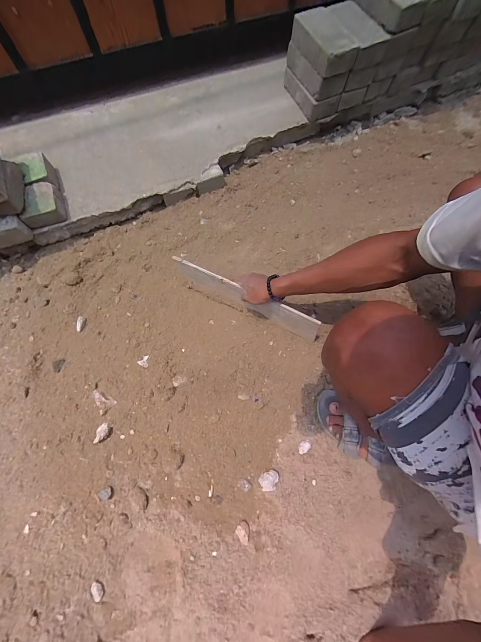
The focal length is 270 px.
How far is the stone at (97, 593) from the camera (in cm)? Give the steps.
Opposite edges: (96, 581), (96, 603)
True span ≈ 4.0 cm
Span in pixels = 603 - 581 = 22 px
Distance from the camera = focal length × true span / span in pixels = 270 × 4.0 / 22 = 49.1 cm
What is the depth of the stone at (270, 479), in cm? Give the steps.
Opposite edges: (270, 469), (270, 492)
True span ≈ 4.4 cm
Span in pixels = 492 - 469 = 23 px
Distance from the camera = focal length × true span / span in pixels = 270 × 4.4 / 23 = 51.7 cm
